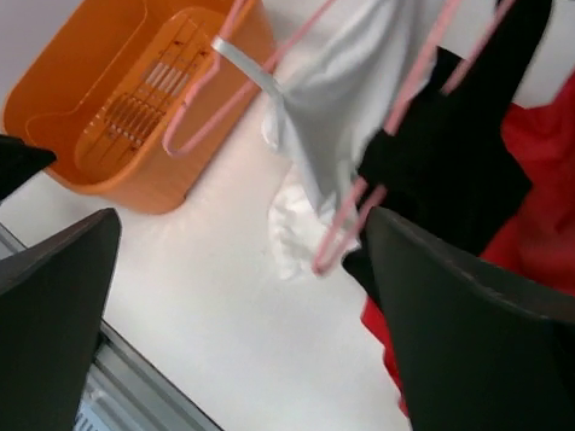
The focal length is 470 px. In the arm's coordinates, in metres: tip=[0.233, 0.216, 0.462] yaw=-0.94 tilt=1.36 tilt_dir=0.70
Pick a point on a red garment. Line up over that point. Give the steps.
Red garment: at (567, 238)
Spot straight below the gripper: (372, 353)
Offset right in the image ≈ 0.178 m
Offset up in the image ≈ 0.067 m
Image right, in the arm's axes = (cos(yaw), sin(yaw)) = (cos(-0.94), sin(-0.94)) = (0.590, -0.808)
Image up, in the arm's axes = (-sin(yaw), cos(yaw)) = (0.808, 0.590)
Move = offset right × image right + offset up × image up = 0.178 × (0.590, -0.808) + 0.067 × (0.808, 0.590) = (0.159, -0.104) m
Goal = tip + move = (0.233, 0.216) + (0.159, -0.104) = (0.392, 0.112) m
Distance to move = √(0.159² + (-0.104)²) = 0.190 m
Already lined up (within 0.02 m)? 0.190 ≥ 0.02, so no
